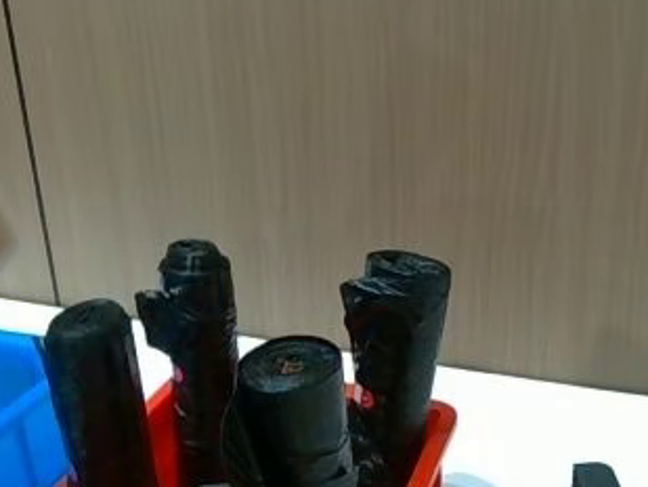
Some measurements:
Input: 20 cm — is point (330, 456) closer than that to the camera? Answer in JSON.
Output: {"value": false}
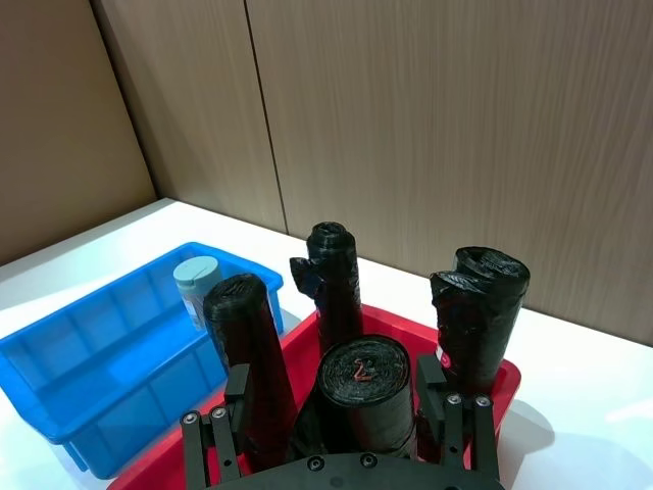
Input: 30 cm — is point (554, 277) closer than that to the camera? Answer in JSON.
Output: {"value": false}
